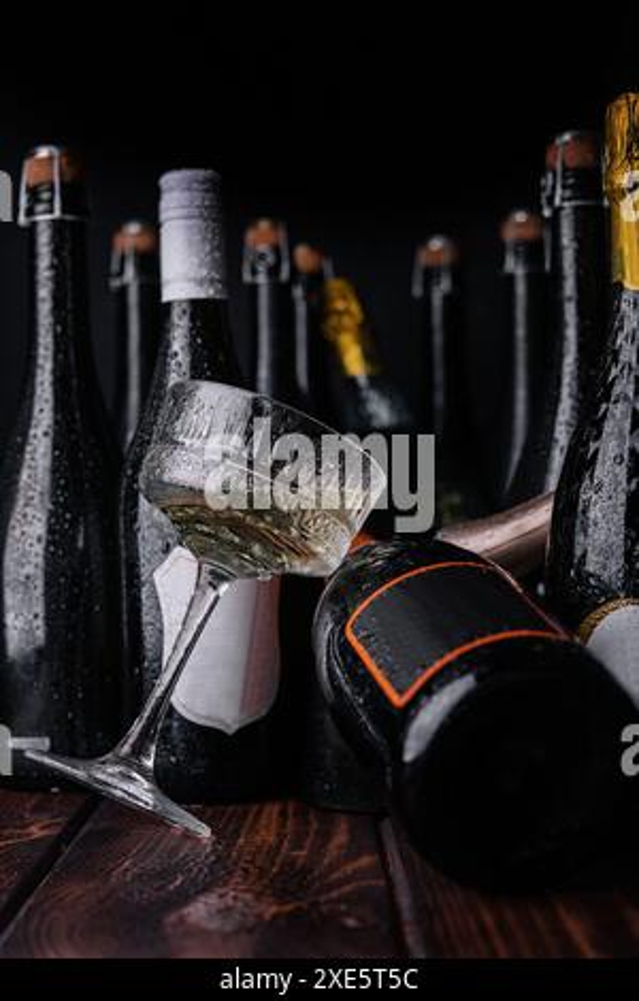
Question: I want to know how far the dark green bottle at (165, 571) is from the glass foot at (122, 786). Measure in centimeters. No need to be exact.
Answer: approx. 11 cm

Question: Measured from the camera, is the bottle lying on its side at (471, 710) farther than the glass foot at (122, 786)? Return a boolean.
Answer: false

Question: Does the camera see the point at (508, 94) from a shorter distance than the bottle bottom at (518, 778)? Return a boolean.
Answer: false

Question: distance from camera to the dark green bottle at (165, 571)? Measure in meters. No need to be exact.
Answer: approx. 0.84 m

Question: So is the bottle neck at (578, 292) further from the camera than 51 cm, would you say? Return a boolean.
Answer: true

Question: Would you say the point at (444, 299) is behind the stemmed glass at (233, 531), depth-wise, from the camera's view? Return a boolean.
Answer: true

